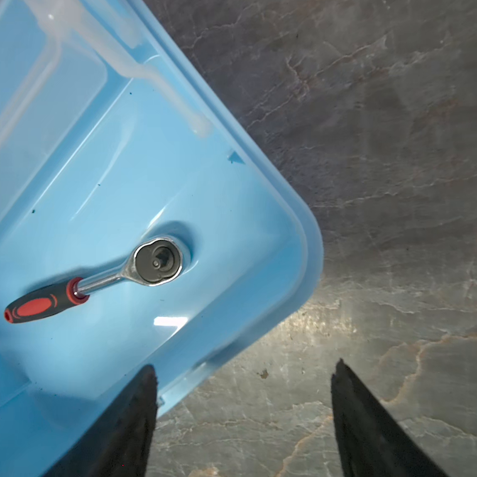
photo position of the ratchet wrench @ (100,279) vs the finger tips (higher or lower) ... higher
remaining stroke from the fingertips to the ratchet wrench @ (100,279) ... 0.090 m
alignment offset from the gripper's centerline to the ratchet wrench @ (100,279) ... left 0.096 m, down 0.027 m
